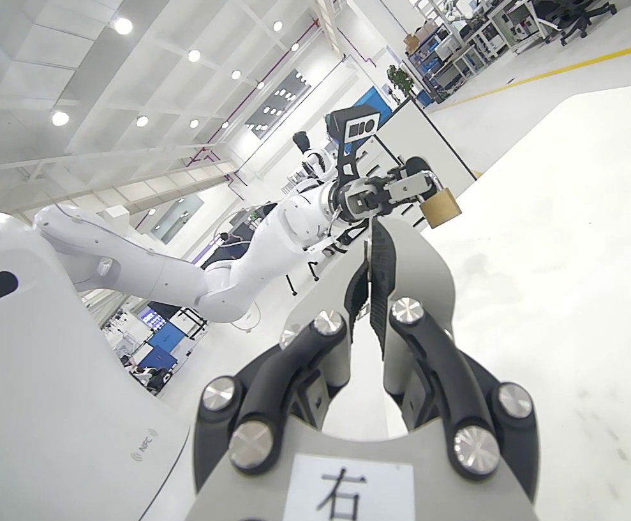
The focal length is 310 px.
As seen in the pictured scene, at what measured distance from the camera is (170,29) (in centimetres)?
384.2

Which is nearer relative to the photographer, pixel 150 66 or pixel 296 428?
pixel 296 428

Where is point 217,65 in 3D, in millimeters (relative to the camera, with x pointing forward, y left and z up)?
(5002, 1588, 3250)

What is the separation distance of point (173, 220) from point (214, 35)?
3.33 m

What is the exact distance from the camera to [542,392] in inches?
9.35

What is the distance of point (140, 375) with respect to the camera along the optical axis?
15.931 ft

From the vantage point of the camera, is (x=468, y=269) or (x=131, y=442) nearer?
(x=131, y=442)

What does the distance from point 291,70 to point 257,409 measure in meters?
6.90

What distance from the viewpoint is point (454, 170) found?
6.419 feet

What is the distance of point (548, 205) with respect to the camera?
0.38 metres

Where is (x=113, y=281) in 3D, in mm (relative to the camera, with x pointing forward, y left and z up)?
(589, 357, -36)

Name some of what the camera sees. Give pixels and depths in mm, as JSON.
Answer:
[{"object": "padlock", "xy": [441, 208], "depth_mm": 328}]

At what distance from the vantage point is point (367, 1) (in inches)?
168.02

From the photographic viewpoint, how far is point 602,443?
0.18 m

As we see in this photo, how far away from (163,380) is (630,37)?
21.827 feet

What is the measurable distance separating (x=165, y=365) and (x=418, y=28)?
6.56 m

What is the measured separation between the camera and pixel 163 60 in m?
4.20

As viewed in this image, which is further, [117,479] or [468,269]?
[468,269]
